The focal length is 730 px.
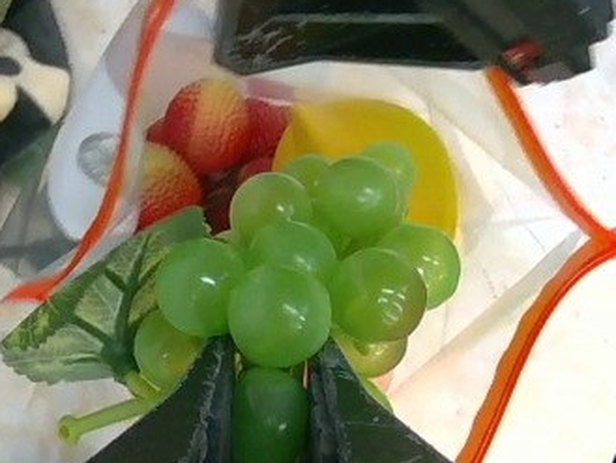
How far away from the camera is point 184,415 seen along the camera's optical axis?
0.10m

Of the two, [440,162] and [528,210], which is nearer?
[440,162]

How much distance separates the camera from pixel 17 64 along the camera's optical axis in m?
0.38

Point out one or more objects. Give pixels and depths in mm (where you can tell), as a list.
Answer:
- green leaf (79, 321): 148 mm
- clear bag (98, 120)
- red-orange zipper (527, 343)

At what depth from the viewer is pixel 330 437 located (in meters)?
0.09

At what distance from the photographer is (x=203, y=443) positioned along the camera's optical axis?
91 mm

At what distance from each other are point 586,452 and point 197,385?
350mm

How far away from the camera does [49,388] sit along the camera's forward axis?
406 millimetres

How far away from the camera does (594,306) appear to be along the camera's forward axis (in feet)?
1.36

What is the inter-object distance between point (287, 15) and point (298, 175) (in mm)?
36

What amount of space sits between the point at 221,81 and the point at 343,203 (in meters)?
0.16

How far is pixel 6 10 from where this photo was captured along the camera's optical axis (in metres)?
0.38

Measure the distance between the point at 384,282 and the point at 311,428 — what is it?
0.04 m

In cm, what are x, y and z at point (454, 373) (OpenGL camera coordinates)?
(8.1, -7.9, -40.9)

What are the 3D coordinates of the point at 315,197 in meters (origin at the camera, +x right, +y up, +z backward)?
(0.001, 0.007, -0.160)

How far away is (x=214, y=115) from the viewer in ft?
0.96

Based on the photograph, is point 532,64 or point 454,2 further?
point 532,64

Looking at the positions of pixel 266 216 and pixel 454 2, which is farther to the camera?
pixel 266 216
